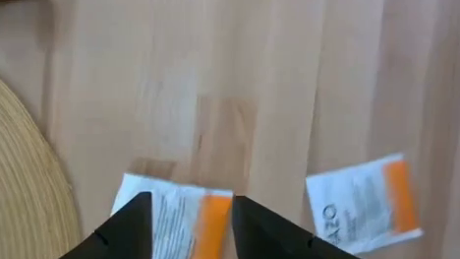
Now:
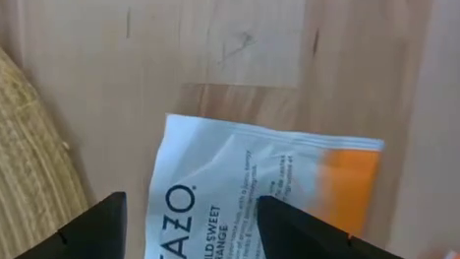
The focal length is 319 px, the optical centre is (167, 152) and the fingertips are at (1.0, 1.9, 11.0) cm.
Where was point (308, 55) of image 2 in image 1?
[196, 147]
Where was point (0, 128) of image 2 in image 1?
[35, 174]
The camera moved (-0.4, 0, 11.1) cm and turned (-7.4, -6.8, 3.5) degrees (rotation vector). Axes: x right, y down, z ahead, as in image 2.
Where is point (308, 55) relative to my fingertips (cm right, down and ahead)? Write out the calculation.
Same point in image 1: (196, 147)
Lens distortion: small
With the camera's turn undone = (196, 147) rotated by (7.4, 6.8, -3.5) degrees = (234, 102)
Disparity in x = 234 - 308 = -74 px
Pixels from centre = 234 - 167 = 67 px
Depth = (focal length * move right - pixels from centre * move ahead) / disparity = (319 * (-0.4) - 67 * 11.1) / (-74) = (-127.6 - 743.7) / (-74) = -871.3 / (-74) = 11.8 cm
Right of the camera = (x - centre x) * depth / focal length = (308 - 167) * 11.8 / 319 = 5.2 cm
Down from the camera = (y - centre y) * depth / focal length = (55 - 152) * 11.8 / 319 = -3.6 cm
From the fingertips = (right, down, depth) - fingertips = (5.2, -3.6, 11.8) - (1.0, 1.9, 11.0) = (4.2, -5.5, 0.8) cm
Is that point where the fingertips would close? no
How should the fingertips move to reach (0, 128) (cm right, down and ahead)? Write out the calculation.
Same point in image 1: (35, 174)
Lens distortion: small
With the camera's turn undone = (35, 174) rotated by (7.4, 6.8, -3.5) degrees = (78, 139)
Disparity in x = 78 - 0 = 78 px
Pixels from centre = 78 - 167 = -89 px
Depth = (focal length * move right - pixels from centre * move ahead) / disparity = (319 * (-0.4) - (-89) * 11.1) / 78 = (-127.6 - (-987.9)) / 78 = 860.3 / 78 = 11.0 cm
Right of the camera = (x - centre x) * depth / focal length = (0 - 167) * 11.0 / 319 = -5.8 cm
Down from the camera = (y - centre y) * depth / focal length = (128 - 152) * 11.0 / 319 = -0.8 cm
From the fingertips = (right, down, depth) - fingertips = (-5.8, -0.8, 11.0) - (1.0, 1.9, 11.0) = (-6.8, -2.7, 0.0) cm
Is that point where the fingertips would close? no
